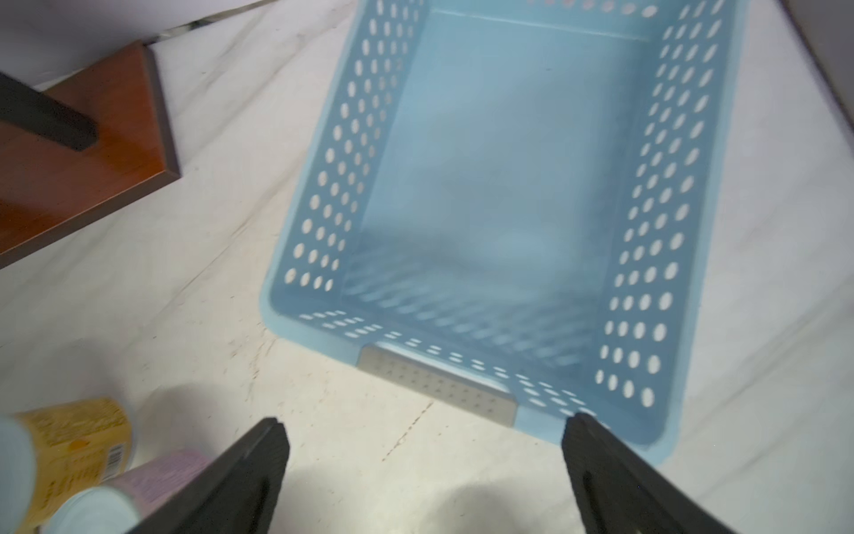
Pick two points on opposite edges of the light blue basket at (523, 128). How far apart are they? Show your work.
Actual size ≈ 21.6 cm
Opposite edges: (306, 163), (710, 232)
Size in the image = √((710 - 306)² + (232 - 163)²) = 410 px
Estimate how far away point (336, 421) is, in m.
0.230
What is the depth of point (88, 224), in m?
0.295
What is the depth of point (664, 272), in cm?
15.9
